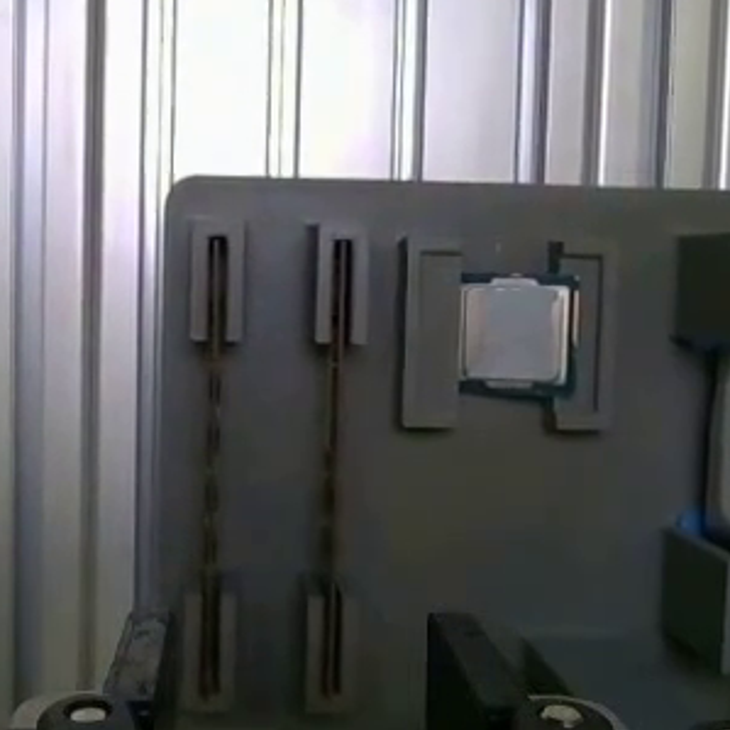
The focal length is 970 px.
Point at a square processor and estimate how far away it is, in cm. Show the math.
Pixel: (518, 338)
Edge pixels: (459, 332), (569, 336)
Size in the image = sqrt((569 - 459)**2 + (336 - 332)**2) = 110 px
True size ~ 3.2 cm
Depth = focal length * true size / size in the image = 970 * 3.2 / 110 = 28.2 cm
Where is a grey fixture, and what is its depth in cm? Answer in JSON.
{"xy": [623, 552], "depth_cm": 30.4}
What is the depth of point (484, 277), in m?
0.295
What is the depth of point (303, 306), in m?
0.296
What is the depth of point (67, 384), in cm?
30.3
